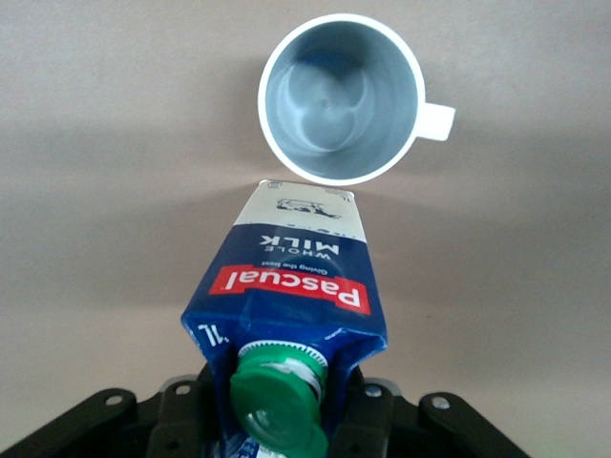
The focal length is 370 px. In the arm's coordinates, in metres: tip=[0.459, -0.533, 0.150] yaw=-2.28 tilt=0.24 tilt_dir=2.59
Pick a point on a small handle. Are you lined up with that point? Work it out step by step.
Small handle: at (435, 118)
Where the gripper would land: (288, 248)
Gap right in the picture ≈ 0.082 m
Gap up in the picture ≈ 0.106 m
Picture right, in the arm's axes = (cos(yaw), sin(yaw)) = (cos(-2.28), sin(-2.28)) = (-0.651, -0.759)
Picture up, in the arm's axes = (-sin(yaw), cos(yaw)) = (0.759, -0.651)
Move = gap right × picture right + gap up × picture up = 0.082 × (-0.651, -0.759) + 0.106 × (0.759, -0.651) = (0.027, -0.131) m
Goal = tip + move = (0.459, -0.533) + (0.027, -0.131) = (0.486, -0.664) m
Length of the move = √(0.027² + (-0.131)²) = 0.134 m
Lined up (within 0.02 m)? 0.134 ≥ 0.02, so no
